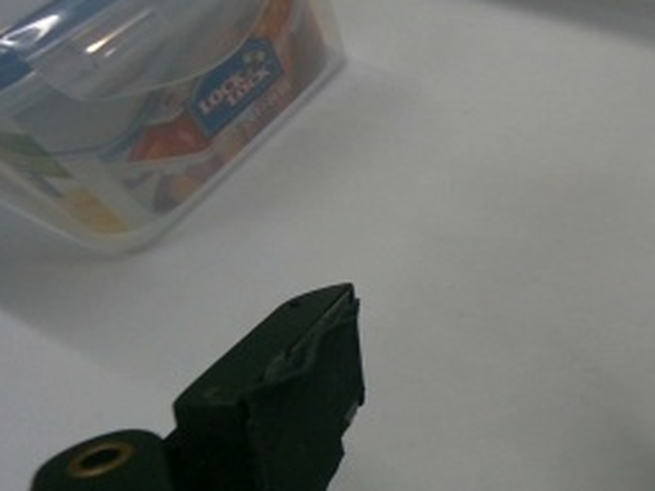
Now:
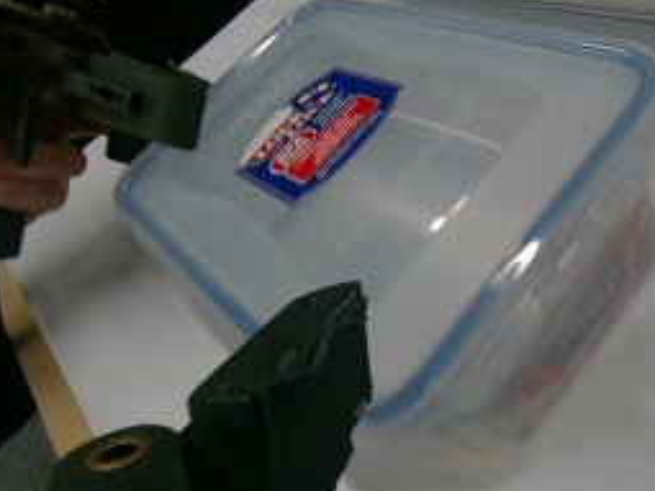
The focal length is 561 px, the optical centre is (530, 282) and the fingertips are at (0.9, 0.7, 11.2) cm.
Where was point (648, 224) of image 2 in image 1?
[305, 24]
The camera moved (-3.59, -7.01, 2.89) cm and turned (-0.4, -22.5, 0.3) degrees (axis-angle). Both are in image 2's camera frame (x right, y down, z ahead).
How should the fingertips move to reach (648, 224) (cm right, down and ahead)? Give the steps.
Same point in image 1: (305, 24)
Lens distortion: small
Corrected for the turn = (305, 24) rotated by (0.4, 22.5, -0.3) degrees = (535, 39)
Parallax in y = 39 - 224 = -185 px
Pixels from centre = 39 - 282 = -243 px
Depth = (focal length * move down - pixels from centre * move ahead) / parallax = (561 * (-7.01) - (-243) * 2.89) / (-185) = (-3932.61 - (-702.27)) / (-185) = -3230.34 / (-185) = 17.5 cm
Right of the camera = (x - centre x) * depth / focal length = (648 - 530) * 17.5 / 561 = 3.7 cm
Down from the camera = (y - centre y) * depth / focal length = (224 - 282) * 17.5 / 561 = -1.8 cm
Offset = (right, down, depth) - fingertips = (3.7, -1.8, 17.5) - (0.9, 0.7, 11.2) = (2.8, -2.5, 6.3) cm
Between the fingers? no
